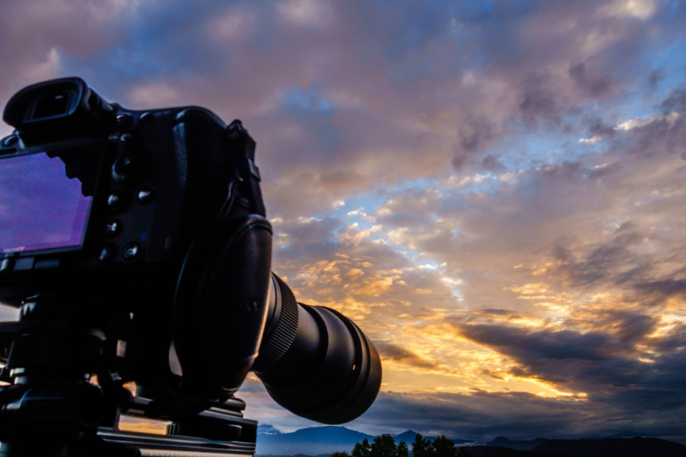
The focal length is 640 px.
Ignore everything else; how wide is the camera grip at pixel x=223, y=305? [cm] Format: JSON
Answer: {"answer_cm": 4.6}
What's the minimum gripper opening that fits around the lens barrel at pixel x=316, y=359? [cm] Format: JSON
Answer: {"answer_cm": 8.9}
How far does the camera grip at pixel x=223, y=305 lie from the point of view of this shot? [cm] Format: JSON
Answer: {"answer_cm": 31.6}
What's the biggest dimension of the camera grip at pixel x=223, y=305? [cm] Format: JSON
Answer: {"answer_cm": 10.2}
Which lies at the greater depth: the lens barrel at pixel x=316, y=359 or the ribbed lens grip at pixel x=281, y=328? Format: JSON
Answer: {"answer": "lens barrel"}
